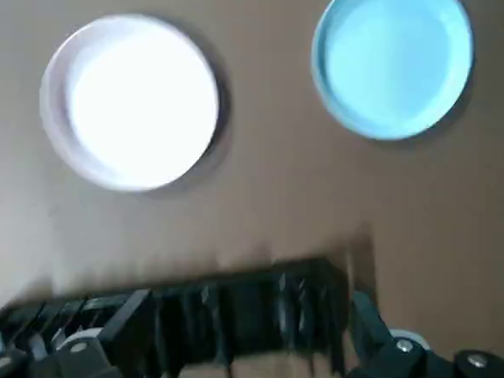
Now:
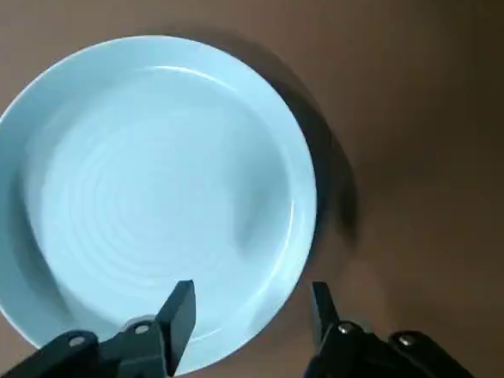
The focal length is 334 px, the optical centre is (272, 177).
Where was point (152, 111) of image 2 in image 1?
[395, 20]
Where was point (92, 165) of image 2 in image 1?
[358, 37]
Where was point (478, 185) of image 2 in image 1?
out of view
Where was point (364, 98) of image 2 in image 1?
[492, 54]
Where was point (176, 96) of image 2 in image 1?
[409, 17]
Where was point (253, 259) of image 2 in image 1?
[414, 110]
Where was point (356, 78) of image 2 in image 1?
[493, 42]
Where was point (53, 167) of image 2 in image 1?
[339, 31]
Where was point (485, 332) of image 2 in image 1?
[493, 177]
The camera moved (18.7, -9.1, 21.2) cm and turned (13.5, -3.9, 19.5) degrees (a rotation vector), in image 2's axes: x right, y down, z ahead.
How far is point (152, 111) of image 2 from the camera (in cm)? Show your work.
Same point in image 1: (395, 20)
Lens distortion: small
Corrected for the turn = (395, 20) rotated by (-13.5, 3.9, -19.5) degrees = (365, 72)
Disparity in x = 365 − 152 = 213 px
Pixels from centre = 365 − 272 = 93 px
Depth = (focal length × move right − pixels from centre × move ahead) / disparity = (334 × 18.7 − 93 × 21.2) / 213 = (6245.8 − 1971.6) / 213 = 4274.2 / 213 = 20.1 cm
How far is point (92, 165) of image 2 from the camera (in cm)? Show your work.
Same point in image 1: (358, 37)
Lens distortion: small
Corrected for the turn = (358, 37) rotated by (-13.5, 3.9, -19.5) degrees = (339, 97)
Disparity in x = 339 − 92 = 247 px
Pixels from centre = 339 − 272 = 67 px
Depth = (focal length × move right − pixels from centre × move ahead) / disparity = (334 × 18.7 − 67 × 21.2) / 247 = (6245.8 − 1420.4) / 247 = 4825.4 / 247 = 19.5 cm
